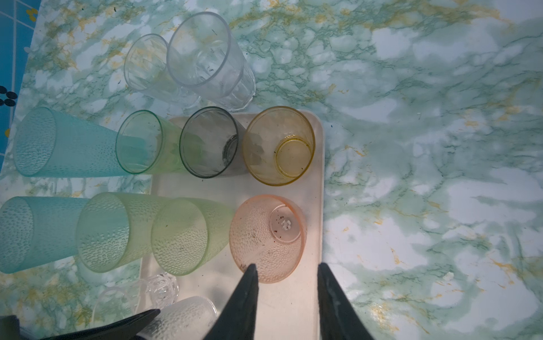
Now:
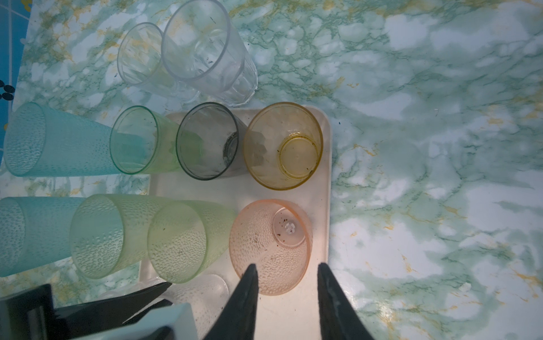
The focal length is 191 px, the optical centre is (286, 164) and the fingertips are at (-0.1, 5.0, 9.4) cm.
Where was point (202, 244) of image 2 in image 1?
[202, 241]
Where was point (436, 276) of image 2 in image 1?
[422, 267]
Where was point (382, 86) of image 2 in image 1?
[370, 92]
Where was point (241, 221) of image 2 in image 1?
[240, 215]
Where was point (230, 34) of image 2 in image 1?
[231, 44]
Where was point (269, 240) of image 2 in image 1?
[266, 236]
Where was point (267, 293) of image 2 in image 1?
[264, 281]
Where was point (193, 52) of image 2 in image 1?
[195, 61]
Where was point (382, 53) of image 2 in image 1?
[369, 62]
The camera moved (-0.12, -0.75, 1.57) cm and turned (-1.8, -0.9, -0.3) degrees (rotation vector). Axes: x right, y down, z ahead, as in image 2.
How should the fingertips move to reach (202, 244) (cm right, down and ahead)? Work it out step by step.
Same point in image 1: (202, 241)
Lens distortion: small, but non-square pixels can throw off triangulation
Depth ≈ 17.8 cm
Right of the camera ≈ -7.9 cm
Down from the camera ≈ 7.0 cm
Offset = (right, down, depth) − fingertips = (-7.9, 7.0, 17.8) − (-0.1, 5.0, 9.4) = (-7.8, 2.0, 8.4) cm
Is that point where the fingertips would close? no
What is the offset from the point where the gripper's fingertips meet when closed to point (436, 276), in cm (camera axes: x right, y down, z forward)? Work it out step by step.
Same point in image 1: (422, 267)
Lens distortion: small
With the camera's turn undone = (422, 267) rotated by (1.8, 0.9, 0.3) degrees = (424, 261)
Parallax in y = 261 − 276 = -15 px
Pixels from centre = 261 − 164 = 97 px
Depth = (focal length × move down − pixels from centre × move ahead) ÷ parallax = (191 × (-0.75) − 97 × 1.57) ÷ (-15) = (-143.25 − 152.29) ÷ (-15) = -295.54 ÷ (-15) = 19.7 cm
Right of the camera ≈ 15.4 cm
Down from the camera ≈ 10.9 cm
Offset = (right, down, depth) − fingertips = (15.4, 10.9, 19.7) − (-0.1, 5.0, 9.4) = (15.5, 5.9, 10.3) cm
Is that point where the fingertips would close? no
